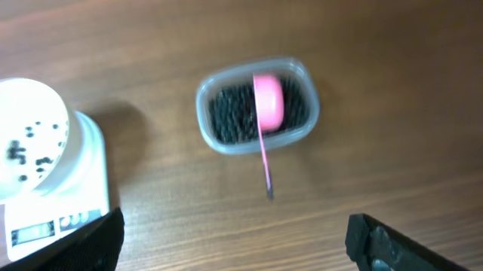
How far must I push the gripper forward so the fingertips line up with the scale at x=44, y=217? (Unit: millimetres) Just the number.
202
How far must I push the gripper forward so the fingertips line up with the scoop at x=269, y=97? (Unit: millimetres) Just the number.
220
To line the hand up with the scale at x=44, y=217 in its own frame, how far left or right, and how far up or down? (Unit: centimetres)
left by 29.0, down by 18.9
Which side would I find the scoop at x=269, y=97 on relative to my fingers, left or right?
right
